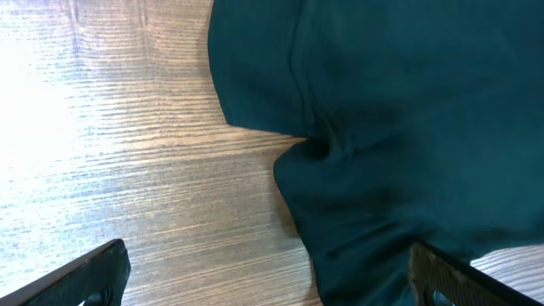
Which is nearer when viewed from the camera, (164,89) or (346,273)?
(164,89)

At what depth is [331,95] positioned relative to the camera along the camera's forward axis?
0.706 feet

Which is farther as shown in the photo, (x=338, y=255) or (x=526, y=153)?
(x=526, y=153)

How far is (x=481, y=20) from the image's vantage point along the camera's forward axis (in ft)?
0.83

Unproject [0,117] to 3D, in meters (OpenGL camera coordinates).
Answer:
(-0.147, 0.019, -0.154)

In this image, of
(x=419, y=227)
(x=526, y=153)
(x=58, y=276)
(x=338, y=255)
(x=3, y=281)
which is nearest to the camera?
(x=58, y=276)

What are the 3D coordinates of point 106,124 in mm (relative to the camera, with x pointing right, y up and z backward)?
(-99, 17, -171)

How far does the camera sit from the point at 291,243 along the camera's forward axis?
0.22m

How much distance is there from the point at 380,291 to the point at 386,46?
0.650 feet

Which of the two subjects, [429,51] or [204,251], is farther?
[429,51]

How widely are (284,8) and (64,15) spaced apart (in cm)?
13.1

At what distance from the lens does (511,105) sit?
0.914 ft

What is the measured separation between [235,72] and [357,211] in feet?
0.47

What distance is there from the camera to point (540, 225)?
31.4 cm

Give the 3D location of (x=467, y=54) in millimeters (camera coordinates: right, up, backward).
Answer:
(173, 87, -253)

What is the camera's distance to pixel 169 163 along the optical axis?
0.18 meters

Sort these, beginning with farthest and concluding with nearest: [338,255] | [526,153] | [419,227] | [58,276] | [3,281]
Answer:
[526,153]
[419,227]
[338,255]
[3,281]
[58,276]

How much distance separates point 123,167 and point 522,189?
373 millimetres

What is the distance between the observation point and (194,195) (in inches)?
7.59

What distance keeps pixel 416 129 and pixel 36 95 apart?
269 millimetres

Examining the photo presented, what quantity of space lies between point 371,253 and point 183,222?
15.3cm

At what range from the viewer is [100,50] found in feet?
0.54

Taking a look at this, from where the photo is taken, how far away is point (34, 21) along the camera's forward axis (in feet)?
0.50
